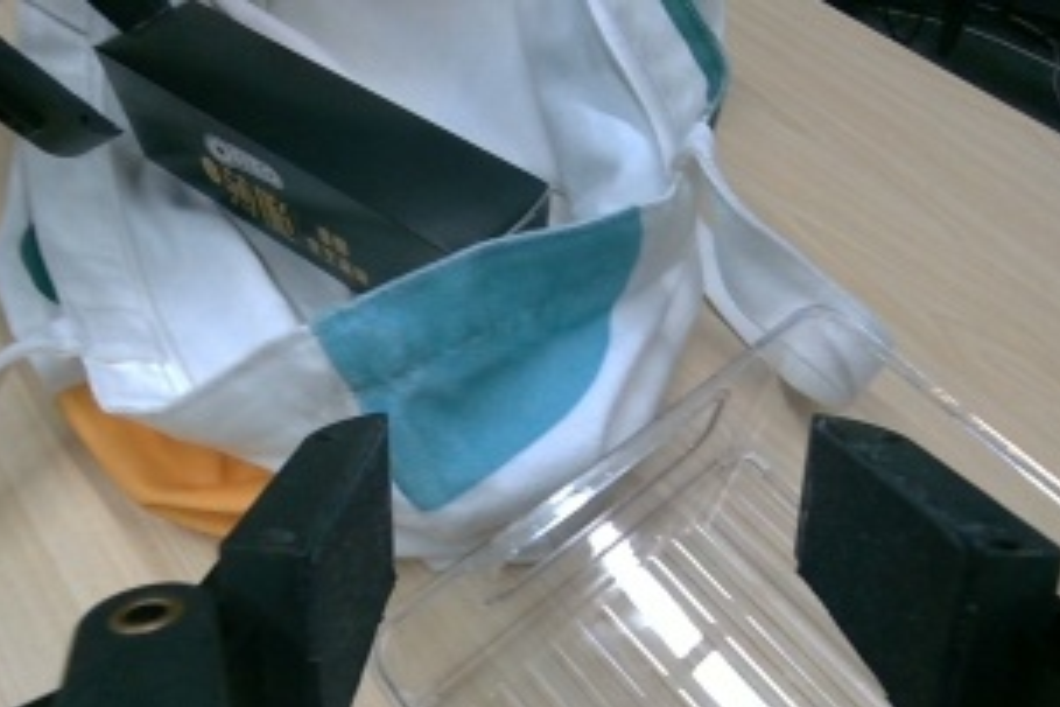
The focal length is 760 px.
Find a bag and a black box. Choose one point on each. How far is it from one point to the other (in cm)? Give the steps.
Bag: pixel (204, 348), depth ≈ 26.7 cm
Black box: pixel (327, 166), depth ≈ 26.1 cm
Gap across the image ≈ 7.7 cm
Depth gap = 26.7 − 26.1 = 0.6 cm
Straight-line distance = √(gap across the image² + depth gap²) = √(7.7² + 0.6²) = 7.7 cm
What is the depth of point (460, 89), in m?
0.344
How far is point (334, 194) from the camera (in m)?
0.257
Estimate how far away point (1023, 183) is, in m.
0.374
